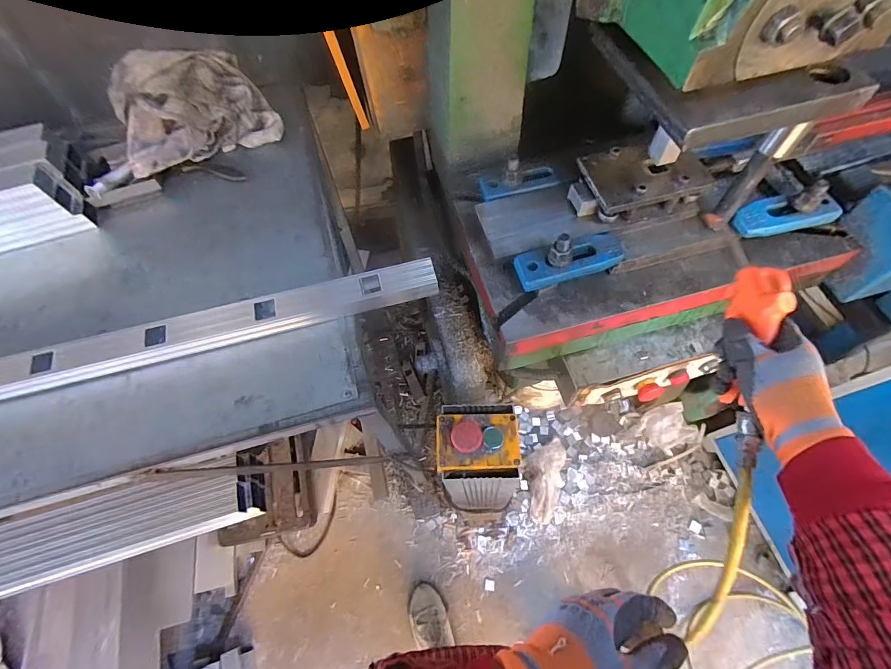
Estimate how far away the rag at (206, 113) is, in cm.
62.9
